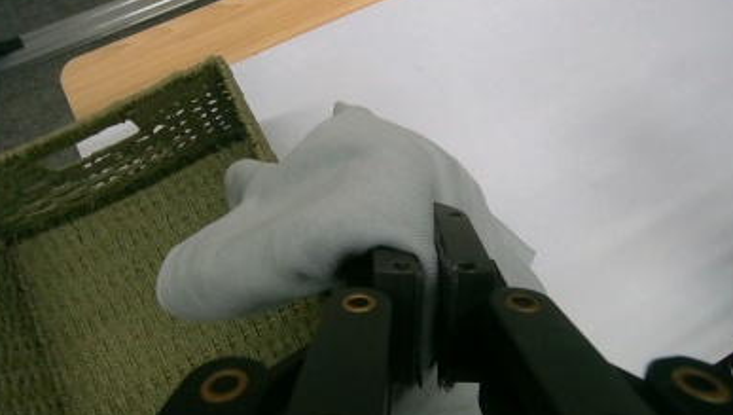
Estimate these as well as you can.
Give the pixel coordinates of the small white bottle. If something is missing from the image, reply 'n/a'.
n/a
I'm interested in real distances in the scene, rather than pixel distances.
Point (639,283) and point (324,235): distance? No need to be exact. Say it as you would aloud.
four hundred twenty millimetres
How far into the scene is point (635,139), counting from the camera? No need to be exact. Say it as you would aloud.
four hundred thirty-six millimetres
